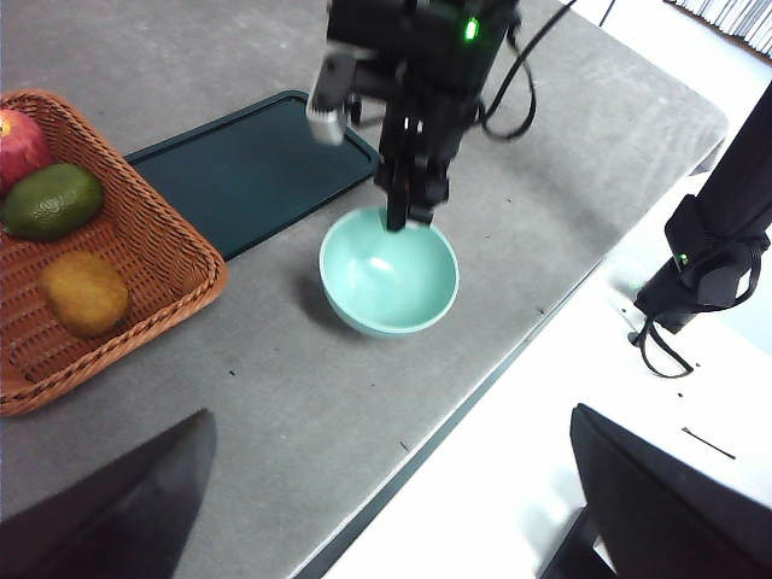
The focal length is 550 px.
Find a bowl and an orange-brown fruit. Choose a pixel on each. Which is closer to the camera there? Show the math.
Bowl: pixel (389, 273), depth ~ 53.0 cm
Orange-brown fruit: pixel (83, 293), depth ~ 41.9 cm
Compare the depths: 41.9 < 53.0
Answer: orange-brown fruit
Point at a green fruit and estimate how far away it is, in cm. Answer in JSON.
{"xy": [50, 200], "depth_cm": 45.8}
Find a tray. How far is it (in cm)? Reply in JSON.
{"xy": [241, 169], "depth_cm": 60.3}
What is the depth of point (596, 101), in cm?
85.6
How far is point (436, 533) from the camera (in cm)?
42.7
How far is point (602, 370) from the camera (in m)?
0.554
